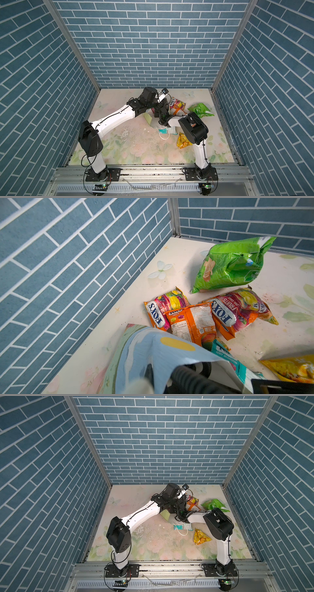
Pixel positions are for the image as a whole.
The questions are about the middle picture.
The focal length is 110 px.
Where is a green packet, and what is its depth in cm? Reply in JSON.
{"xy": [232, 265], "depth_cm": 26.2}
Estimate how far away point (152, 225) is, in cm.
50.4
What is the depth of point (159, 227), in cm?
53.8
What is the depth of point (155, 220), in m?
0.51
